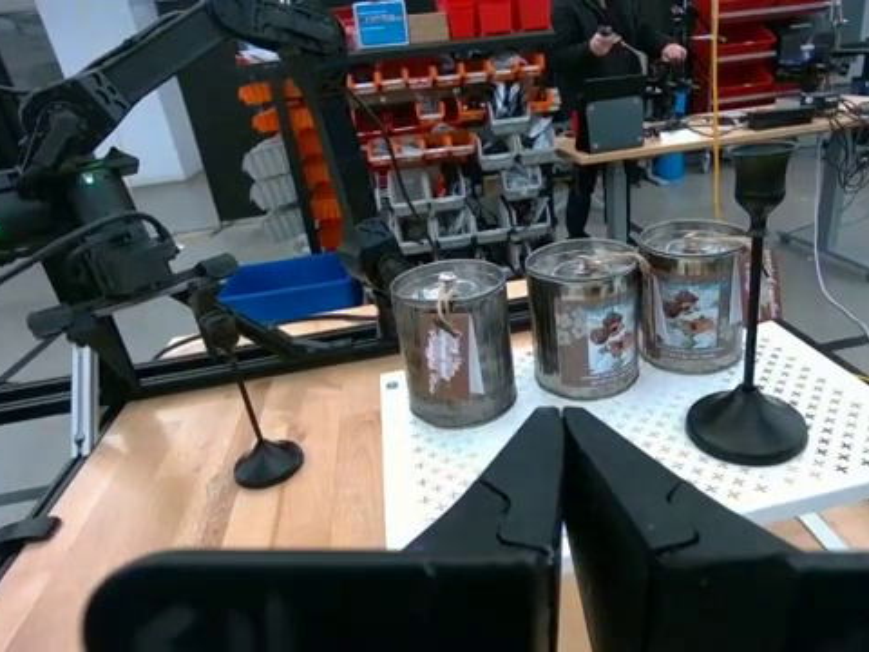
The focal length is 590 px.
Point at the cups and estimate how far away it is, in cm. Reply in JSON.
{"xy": [582, 317], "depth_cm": 37.9}
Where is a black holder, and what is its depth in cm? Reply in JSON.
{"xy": [748, 417], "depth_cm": 34.0}
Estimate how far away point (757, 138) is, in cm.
237.5
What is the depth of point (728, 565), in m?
0.043
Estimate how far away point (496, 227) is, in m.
2.481
